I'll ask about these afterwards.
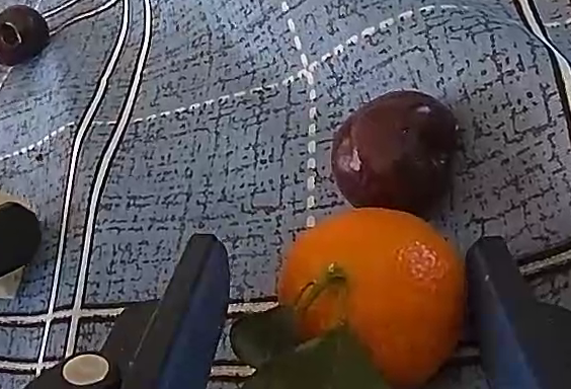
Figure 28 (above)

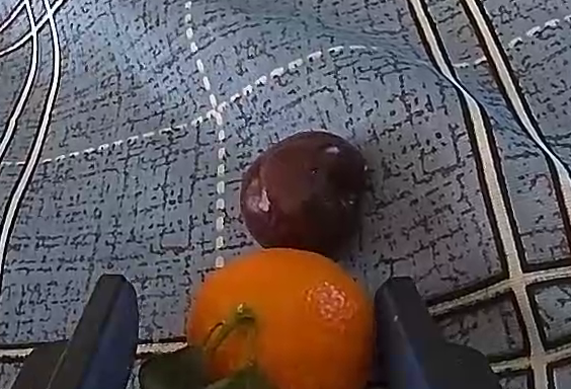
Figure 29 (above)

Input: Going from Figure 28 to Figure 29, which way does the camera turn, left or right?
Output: right
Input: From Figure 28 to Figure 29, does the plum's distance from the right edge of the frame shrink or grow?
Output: grow
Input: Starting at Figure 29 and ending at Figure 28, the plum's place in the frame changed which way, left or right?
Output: right
